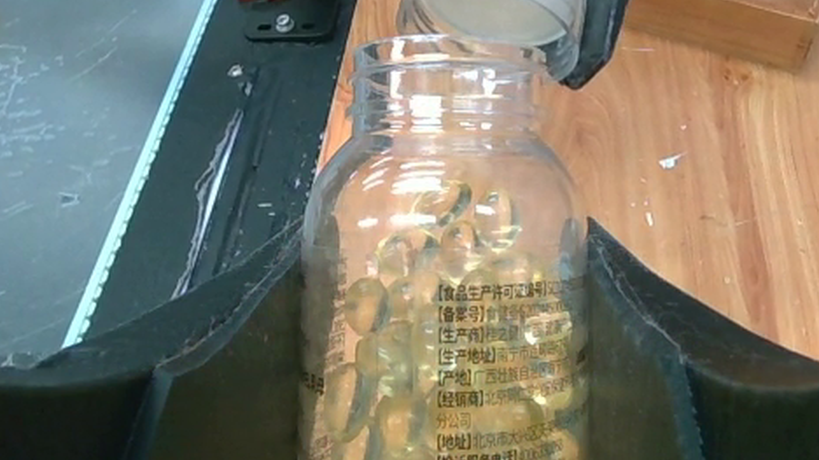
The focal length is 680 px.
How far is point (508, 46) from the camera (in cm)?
10.9
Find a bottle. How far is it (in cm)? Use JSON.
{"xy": [443, 392], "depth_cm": 10.0}
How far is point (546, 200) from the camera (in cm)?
11.1
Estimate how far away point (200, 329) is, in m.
0.085
